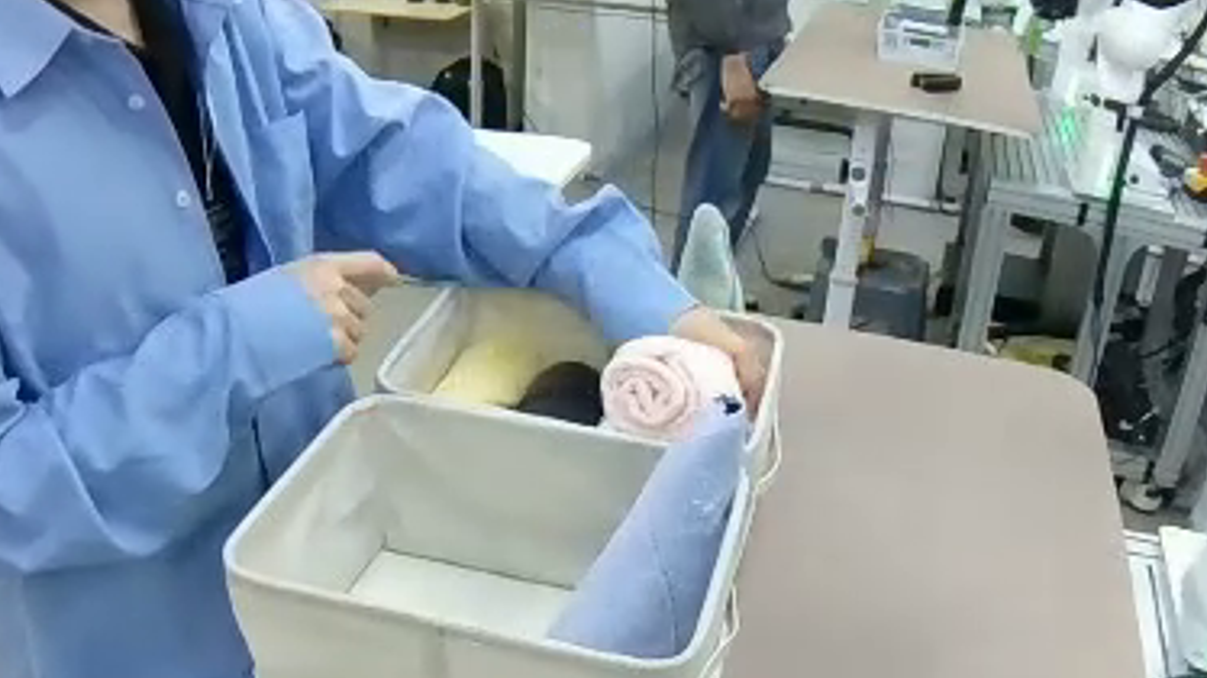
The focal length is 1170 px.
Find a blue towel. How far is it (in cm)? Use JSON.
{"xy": [637, 605], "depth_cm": 68.2}
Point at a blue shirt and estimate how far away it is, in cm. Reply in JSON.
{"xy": [33, 379], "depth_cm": 67.3}
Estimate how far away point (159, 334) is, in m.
0.688
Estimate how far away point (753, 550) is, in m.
0.910
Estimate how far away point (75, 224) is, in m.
0.663
